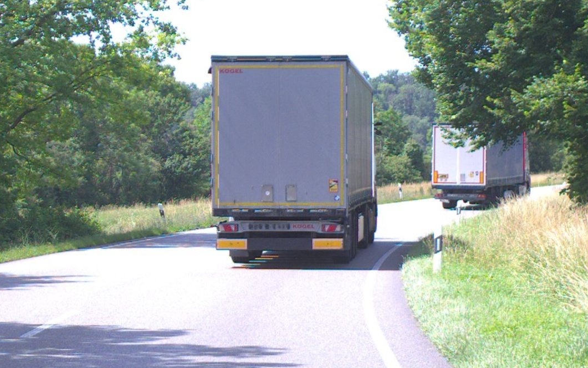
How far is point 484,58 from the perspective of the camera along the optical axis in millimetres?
45763

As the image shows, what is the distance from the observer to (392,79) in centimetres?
3475

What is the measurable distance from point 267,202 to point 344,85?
253 centimetres

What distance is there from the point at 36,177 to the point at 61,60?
10046 mm

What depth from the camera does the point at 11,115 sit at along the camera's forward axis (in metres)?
50.3

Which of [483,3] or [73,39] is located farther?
[73,39]

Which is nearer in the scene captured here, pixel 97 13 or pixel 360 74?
pixel 360 74

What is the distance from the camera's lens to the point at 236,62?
114 feet

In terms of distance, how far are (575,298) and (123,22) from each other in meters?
32.7

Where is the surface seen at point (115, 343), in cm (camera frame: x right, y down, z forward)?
(-179, 158, 1898)

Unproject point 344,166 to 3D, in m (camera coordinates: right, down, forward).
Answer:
(0.91, -0.32, 34.64)

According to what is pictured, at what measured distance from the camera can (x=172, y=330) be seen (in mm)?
20621

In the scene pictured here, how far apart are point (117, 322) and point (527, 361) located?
7.36 meters

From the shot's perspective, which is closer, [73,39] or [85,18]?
[85,18]

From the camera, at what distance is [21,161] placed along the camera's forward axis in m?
51.2

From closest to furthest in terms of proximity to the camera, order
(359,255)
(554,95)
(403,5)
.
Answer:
1. (359,255)
2. (554,95)
3. (403,5)

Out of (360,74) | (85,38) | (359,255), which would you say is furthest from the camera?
(85,38)

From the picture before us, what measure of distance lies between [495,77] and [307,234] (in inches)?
399

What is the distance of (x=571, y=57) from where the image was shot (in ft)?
144

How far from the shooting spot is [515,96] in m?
46.6

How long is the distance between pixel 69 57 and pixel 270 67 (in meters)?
15.6

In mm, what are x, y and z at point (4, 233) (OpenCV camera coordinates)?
(-6816, 1153, 44742)

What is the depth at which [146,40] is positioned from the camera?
56167 millimetres
